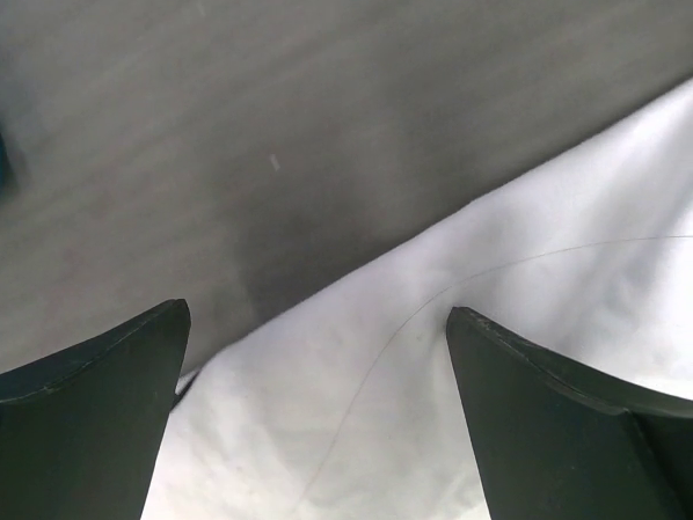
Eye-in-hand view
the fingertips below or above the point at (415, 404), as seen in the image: above
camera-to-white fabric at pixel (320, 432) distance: 16.6 cm
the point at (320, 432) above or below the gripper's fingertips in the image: below
